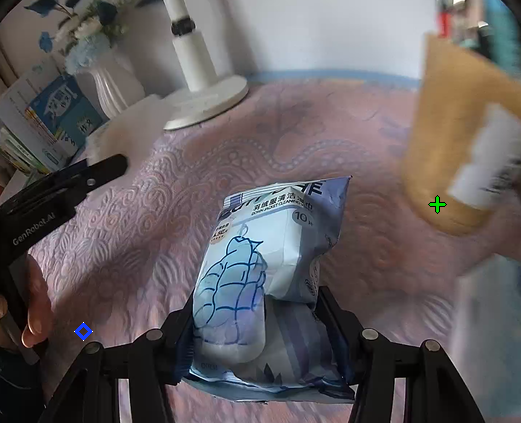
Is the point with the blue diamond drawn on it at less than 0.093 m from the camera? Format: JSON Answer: {"result": false}
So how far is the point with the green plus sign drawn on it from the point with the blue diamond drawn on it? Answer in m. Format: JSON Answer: {"result_m": 0.311}
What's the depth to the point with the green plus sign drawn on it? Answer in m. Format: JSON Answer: {"result_m": 0.117}
